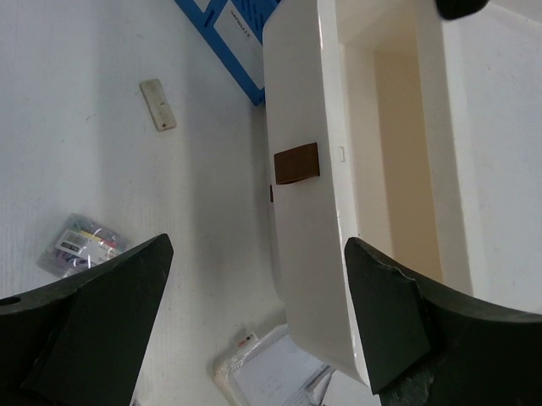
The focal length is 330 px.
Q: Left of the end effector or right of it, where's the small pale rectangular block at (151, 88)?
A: Left.
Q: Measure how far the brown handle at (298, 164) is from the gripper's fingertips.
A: 7.2 cm.
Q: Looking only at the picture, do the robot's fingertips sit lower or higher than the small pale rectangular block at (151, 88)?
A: Lower.
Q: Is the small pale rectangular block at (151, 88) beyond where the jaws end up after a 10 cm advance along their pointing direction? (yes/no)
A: Yes.
